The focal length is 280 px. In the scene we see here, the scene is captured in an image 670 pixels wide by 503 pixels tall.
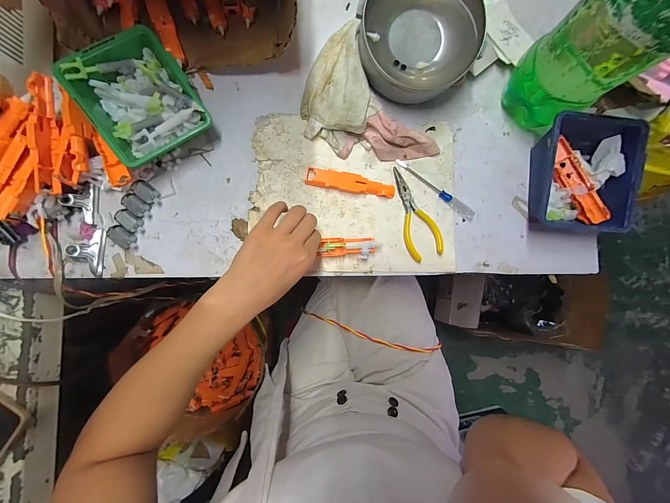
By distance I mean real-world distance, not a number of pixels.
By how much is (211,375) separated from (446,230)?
681 millimetres

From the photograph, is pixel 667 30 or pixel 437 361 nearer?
pixel 667 30

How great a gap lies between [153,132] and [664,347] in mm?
1602

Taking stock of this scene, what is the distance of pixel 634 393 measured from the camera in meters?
1.026

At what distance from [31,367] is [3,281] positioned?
0.364 ft

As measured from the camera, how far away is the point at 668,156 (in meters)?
0.409

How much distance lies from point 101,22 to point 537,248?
642mm

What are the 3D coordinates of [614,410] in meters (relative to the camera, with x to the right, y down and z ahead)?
(1.016, 0.578, 1.027)

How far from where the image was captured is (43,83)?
0.957ft

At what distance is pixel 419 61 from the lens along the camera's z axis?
1.183 feet

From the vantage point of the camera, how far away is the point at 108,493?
229 millimetres

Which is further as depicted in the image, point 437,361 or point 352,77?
point 437,361

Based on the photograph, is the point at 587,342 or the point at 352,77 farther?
the point at 587,342

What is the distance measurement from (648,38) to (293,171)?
14.02 inches

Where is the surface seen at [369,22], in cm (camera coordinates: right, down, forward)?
(4.2, -28.0, 34.5)

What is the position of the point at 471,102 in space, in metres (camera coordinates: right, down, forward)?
(0.193, -0.211, 0.400)

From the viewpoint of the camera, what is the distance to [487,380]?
1030 millimetres

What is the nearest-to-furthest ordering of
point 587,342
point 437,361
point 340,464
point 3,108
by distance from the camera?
point 340,464 < point 3,108 < point 437,361 < point 587,342

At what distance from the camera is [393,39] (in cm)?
36.0

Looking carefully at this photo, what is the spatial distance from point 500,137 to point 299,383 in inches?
19.27

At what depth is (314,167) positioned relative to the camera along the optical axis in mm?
371

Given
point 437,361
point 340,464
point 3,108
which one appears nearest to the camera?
point 340,464

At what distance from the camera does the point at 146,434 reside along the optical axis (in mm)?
258
